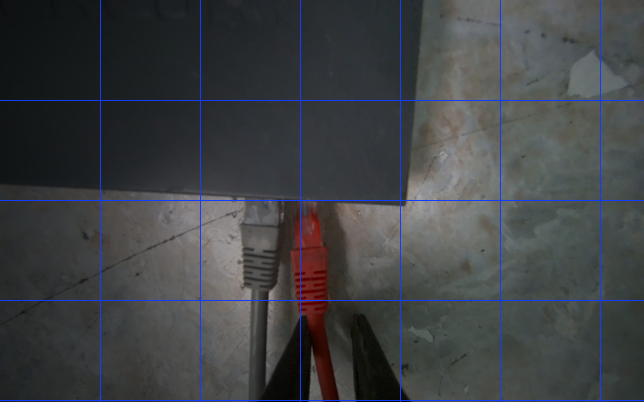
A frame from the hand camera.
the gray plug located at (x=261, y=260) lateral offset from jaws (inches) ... left by 1
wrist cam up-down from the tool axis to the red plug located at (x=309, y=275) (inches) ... up by 1
